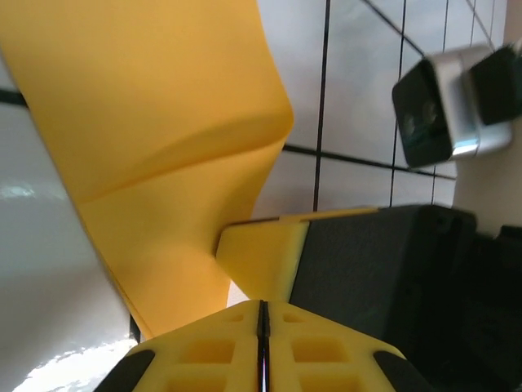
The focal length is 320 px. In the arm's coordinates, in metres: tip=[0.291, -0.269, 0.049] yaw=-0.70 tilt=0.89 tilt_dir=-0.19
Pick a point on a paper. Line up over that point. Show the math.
Paper: pixel (164, 122)
Where the gripper would land: (185, 283)
Gap right in the picture ~ -0.008 m
Gap up in the picture ~ 0.059 m
Picture right, in the arm's axes = (cos(yaw), sin(yaw)) = (cos(-0.70), sin(-0.70)) = (0.765, -0.644)
Picture up, in the arm's axes = (-sin(yaw), cos(yaw)) = (0.644, 0.765)
Move = gap right * picture right + gap up * picture up = -0.008 * (0.765, -0.644) + 0.059 * (0.644, 0.765) = (0.032, 0.050) m
Target = tip + move = (0.291, -0.269) + (0.032, 0.050) = (0.323, -0.219) m
Distance to move = sqrt(0.032**2 + 0.050**2) = 0.059 m
Lined up already (within 0.02 m)? 0.059 >= 0.02, so no
